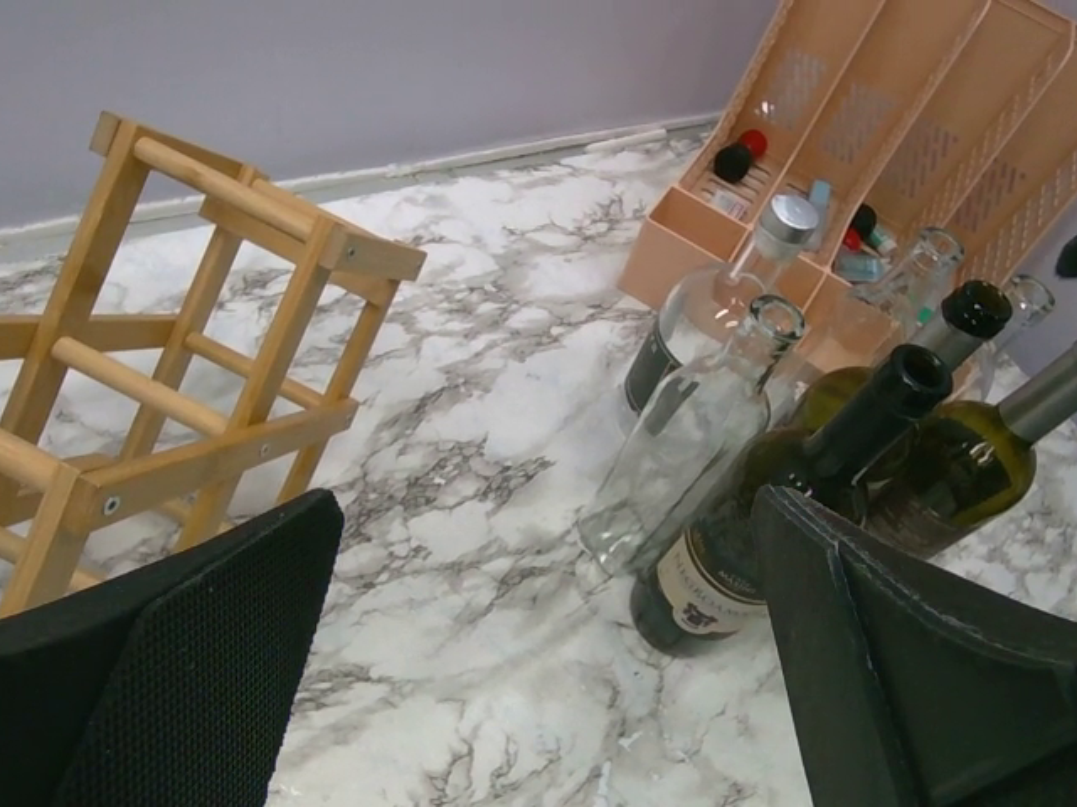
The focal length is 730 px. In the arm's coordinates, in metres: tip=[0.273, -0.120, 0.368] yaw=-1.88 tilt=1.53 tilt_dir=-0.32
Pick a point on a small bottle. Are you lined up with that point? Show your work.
Small bottle: pixel (705, 416)
Going straight down, the gripper lands at: (412, 804)
Gap right in the image ≈ 0.119 m
Gap up in the image ≈ 0.160 m
Image right, in the arm's axes = (cos(yaw), sin(yaw)) = (cos(-1.88), sin(-1.88)) = (-0.304, -0.953)
Image up, in the arm's axes = (-sin(yaw), cos(yaw)) = (0.953, -0.304)
Move = gap right × image right + gap up × image up = 0.119 × (-0.304, -0.953) + 0.160 × (0.953, -0.304) = (0.116, -0.162) m
New position = tip + move = (0.273, -0.120) + (0.116, -0.162) = (0.389, -0.282) m
Distance to move = √(0.116² + (-0.162)²) = 0.199 m
Lined up (within 0.02 m)? 0.199 ≥ 0.02, so no
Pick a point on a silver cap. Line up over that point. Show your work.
Silver cap: pixel (790, 219)
Going straight down, the gripper lands at: (412, 804)
Gap right in the image ≈ 0.169 m
Gap up in the image ≈ 0.283 m
Image right, in the arm's axes = (cos(yaw), sin(yaw)) = (cos(-1.88), sin(-1.88)) = (-0.304, -0.953)
Image up, in the arm's axes = (-sin(yaw), cos(yaw)) = (0.953, -0.304)
Move = gap right × image right + gap up × image up = 0.169 × (-0.304, -0.953) + 0.283 × (0.953, -0.304) = (0.218, -0.247) m
New position = tip + move = (0.273, -0.120) + (0.218, -0.247) = (0.491, -0.367) m
Distance to move = √(0.218² + (-0.247)²) = 0.329 m
Lined up before moving (within 0.02 m)? 0.329 ≥ 0.02, so no
